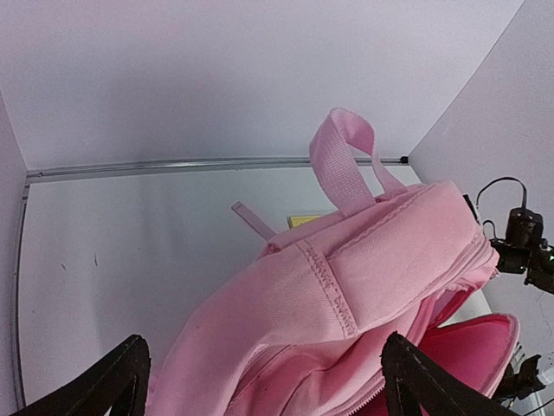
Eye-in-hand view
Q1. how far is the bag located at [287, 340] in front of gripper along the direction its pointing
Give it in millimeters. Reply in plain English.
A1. 18 mm forward.

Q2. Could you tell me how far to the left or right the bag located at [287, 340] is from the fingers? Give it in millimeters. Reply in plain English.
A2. Estimate: 7 mm right.

